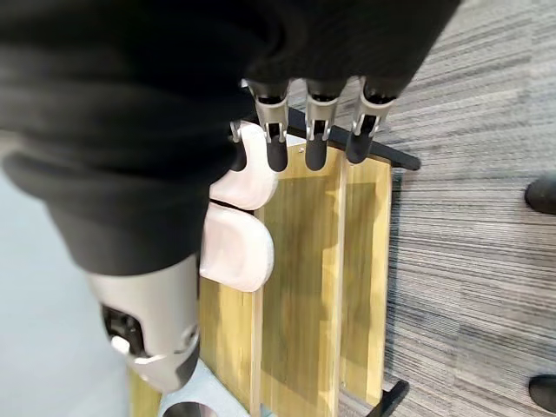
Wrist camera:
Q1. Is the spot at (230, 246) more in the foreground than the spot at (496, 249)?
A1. Yes

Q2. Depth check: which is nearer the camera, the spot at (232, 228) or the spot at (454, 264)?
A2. The spot at (232, 228)

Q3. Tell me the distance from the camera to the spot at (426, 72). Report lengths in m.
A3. 0.578 m

